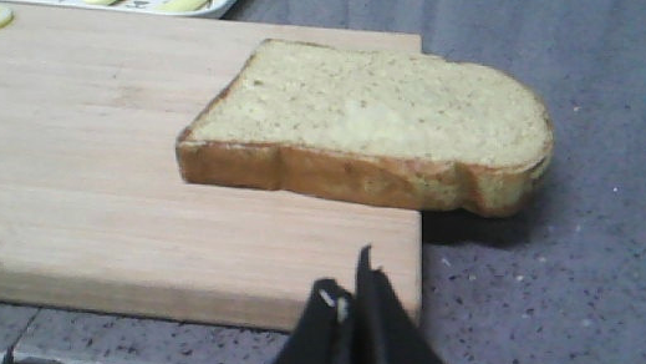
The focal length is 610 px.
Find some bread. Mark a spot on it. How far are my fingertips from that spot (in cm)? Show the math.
Where the fingertips would meet: pixel (356, 323), depth ≈ 11.7 cm
Bread: pixel (385, 129), depth ≈ 24.4 cm
Forward = object depth - fingertip depth = 24.4 - 11.7 = 12.7 cm
Right of the fingertips ≈ 1.5 cm
Down from the fingertips ≈ -4.2 cm
Total distance = sqrt(forward^2 + right^2 + down^2) = sqrt(12.7^2 + 1.5^2 + (-4.2)^2) = 13.5 cm
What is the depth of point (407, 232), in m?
0.217
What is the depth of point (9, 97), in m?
0.294
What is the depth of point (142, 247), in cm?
20.6
